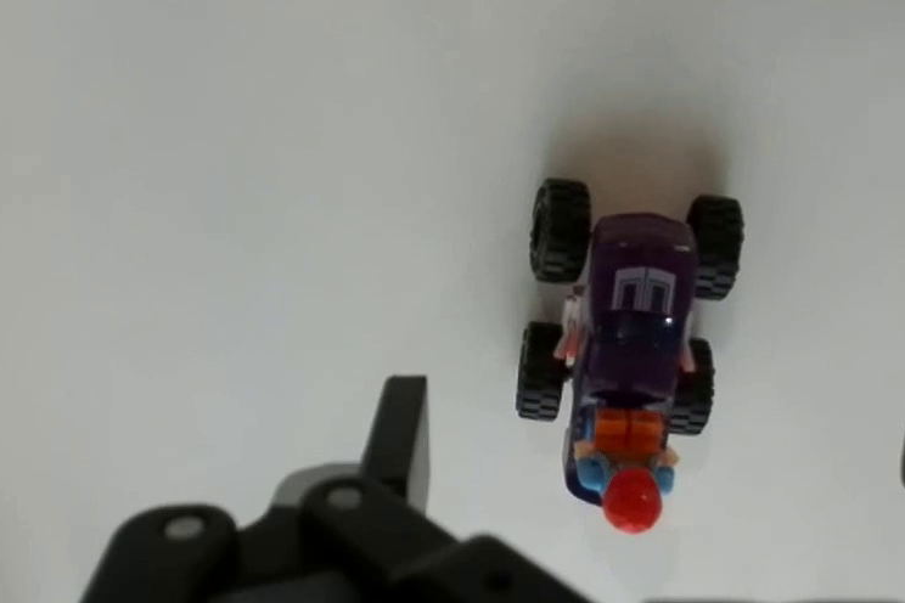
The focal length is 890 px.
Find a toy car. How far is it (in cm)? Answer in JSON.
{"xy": [658, 260], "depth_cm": 20.6}
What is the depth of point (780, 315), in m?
0.252
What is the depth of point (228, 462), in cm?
27.8
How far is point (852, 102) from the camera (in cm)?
23.2
